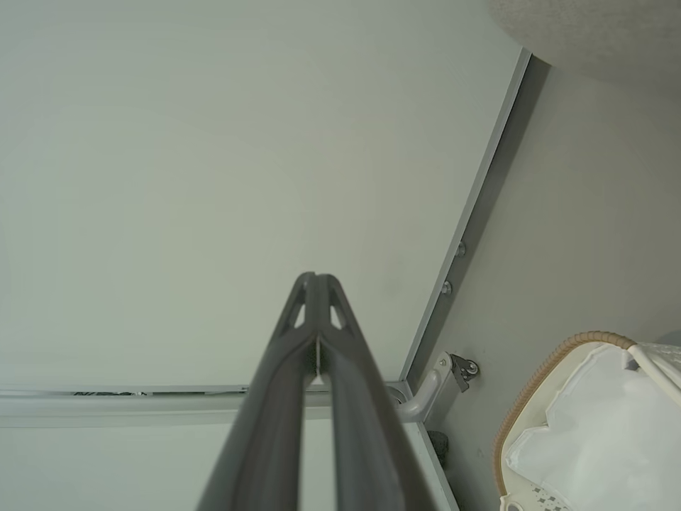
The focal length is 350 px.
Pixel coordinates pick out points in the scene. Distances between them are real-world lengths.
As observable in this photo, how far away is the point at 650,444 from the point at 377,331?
527 mm

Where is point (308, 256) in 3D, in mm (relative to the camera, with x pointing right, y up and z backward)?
(-66, -2, -711)

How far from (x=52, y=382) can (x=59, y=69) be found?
2.286 ft

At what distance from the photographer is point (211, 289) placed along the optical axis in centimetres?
70.3

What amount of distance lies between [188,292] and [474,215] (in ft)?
2.14

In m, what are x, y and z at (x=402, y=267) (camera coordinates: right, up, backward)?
(0.133, -0.025, -0.771)

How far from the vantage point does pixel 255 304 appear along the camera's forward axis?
746mm

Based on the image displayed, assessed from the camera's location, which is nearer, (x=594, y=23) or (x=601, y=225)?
(x=594, y=23)

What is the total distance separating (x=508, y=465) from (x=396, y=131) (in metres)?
0.53

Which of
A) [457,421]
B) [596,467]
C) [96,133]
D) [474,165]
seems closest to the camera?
[596,467]

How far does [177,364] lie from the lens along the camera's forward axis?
79.0 centimetres

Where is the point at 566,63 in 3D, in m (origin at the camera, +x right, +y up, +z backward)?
(0.184, 0.157, -0.295)

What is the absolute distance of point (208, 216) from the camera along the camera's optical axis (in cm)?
62.2

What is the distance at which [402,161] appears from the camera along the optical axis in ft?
2.11

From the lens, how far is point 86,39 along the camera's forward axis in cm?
45.0

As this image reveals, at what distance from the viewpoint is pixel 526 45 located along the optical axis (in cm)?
30.5

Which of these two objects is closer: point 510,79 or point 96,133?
point 96,133

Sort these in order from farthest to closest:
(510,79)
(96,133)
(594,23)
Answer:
(510,79), (96,133), (594,23)

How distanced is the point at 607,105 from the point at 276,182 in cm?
51.4

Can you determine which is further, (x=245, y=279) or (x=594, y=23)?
(x=245, y=279)

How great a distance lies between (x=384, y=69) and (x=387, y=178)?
183 mm

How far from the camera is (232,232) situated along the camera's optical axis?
2.124 feet

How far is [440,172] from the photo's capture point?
669 mm
